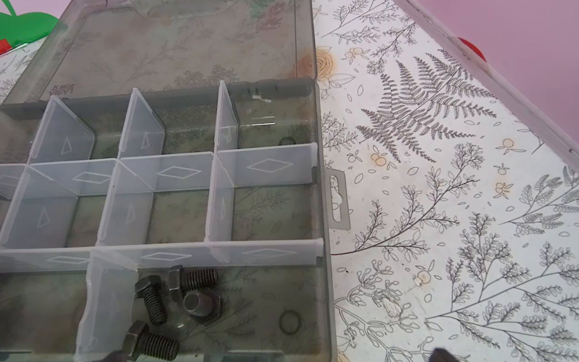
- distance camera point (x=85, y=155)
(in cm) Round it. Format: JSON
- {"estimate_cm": 29}
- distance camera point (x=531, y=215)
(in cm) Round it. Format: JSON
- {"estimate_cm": 24}
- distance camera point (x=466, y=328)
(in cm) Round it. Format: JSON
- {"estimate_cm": 21}
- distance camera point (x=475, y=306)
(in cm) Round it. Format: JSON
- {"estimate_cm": 21}
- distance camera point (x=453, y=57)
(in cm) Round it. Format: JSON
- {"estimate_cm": 31}
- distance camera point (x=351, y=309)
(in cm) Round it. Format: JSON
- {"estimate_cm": 22}
